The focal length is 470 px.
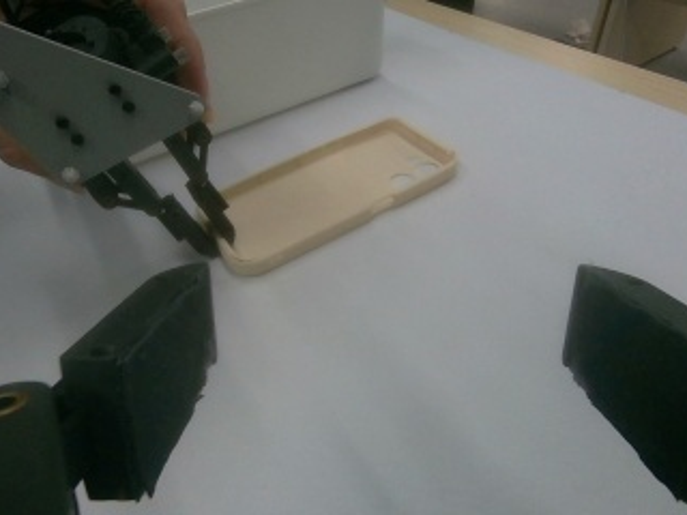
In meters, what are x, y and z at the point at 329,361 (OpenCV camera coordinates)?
(-0.007, 0.050, 0.225)

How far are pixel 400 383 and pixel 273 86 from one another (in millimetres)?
266

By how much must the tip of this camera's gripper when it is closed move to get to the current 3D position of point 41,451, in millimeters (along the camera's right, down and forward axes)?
(-43, 15, -61)

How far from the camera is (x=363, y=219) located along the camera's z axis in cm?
29.2

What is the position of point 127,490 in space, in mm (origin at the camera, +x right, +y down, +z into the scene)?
(-31, 34, 67)

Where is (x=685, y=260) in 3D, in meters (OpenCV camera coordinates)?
(0.184, 0.002, 0.247)

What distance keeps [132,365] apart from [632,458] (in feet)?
0.639

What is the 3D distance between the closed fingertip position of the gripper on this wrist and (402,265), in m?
0.154

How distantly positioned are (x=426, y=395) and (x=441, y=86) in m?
0.295

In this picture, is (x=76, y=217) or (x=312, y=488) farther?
(x=76, y=217)

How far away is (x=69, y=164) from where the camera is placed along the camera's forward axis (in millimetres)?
170

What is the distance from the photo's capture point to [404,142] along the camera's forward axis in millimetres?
350

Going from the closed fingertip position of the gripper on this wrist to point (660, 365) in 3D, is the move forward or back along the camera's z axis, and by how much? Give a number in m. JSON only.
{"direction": "back", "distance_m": 0.039}

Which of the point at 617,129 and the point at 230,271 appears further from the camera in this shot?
the point at 617,129

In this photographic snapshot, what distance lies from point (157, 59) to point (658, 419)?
0.635 feet

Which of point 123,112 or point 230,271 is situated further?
point 230,271

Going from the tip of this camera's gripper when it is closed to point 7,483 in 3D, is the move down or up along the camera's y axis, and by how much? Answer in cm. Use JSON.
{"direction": "down", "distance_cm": 1.6}

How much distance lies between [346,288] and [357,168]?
0.111m

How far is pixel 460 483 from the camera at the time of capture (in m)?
0.181

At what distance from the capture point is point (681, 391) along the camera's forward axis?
0.226 ft

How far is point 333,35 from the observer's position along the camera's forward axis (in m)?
0.375

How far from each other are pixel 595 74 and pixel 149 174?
42.2cm

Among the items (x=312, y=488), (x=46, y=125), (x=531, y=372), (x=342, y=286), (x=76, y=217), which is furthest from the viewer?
(x=76, y=217)

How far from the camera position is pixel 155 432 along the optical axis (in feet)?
0.233

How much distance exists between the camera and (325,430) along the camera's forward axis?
0.659 ft

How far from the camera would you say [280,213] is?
0.305 meters

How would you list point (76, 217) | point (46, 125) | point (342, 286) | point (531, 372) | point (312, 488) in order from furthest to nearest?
1. point (76, 217)
2. point (342, 286)
3. point (531, 372)
4. point (312, 488)
5. point (46, 125)
